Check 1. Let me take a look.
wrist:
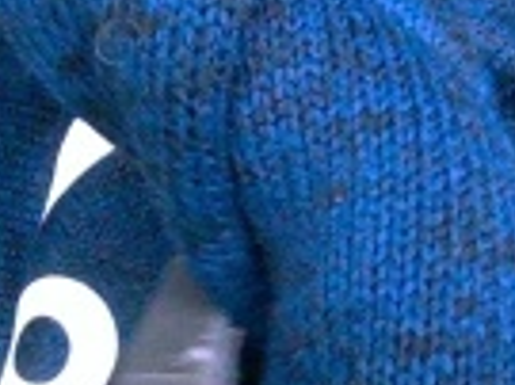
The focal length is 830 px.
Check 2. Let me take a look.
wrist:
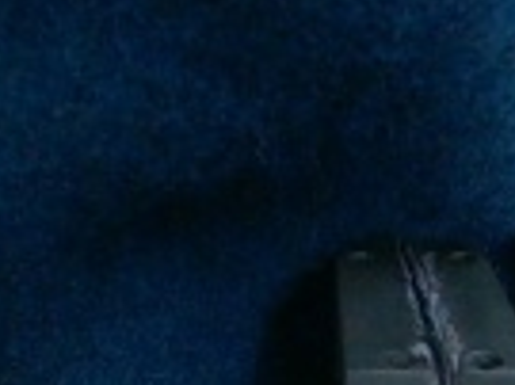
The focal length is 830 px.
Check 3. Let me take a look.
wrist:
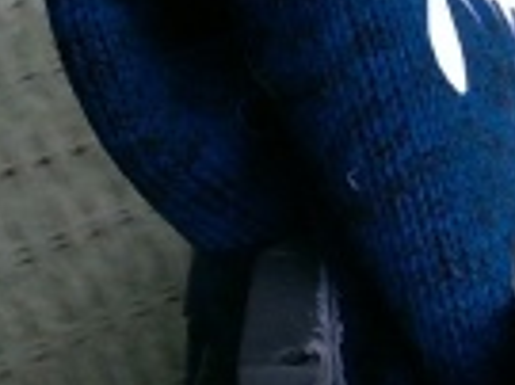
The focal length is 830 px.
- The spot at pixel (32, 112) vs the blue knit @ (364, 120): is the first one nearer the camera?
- No.
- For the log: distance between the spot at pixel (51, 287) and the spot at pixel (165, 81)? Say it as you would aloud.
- Fifteen centimetres.
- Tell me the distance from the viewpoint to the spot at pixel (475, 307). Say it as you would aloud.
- Nine centimetres.
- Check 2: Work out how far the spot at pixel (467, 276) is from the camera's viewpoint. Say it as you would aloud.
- Nine centimetres.
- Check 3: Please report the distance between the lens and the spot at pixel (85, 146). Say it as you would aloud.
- Twenty-five centimetres.
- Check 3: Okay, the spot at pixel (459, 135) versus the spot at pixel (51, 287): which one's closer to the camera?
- The spot at pixel (459, 135).
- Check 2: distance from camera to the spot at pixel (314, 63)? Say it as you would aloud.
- Nine centimetres.
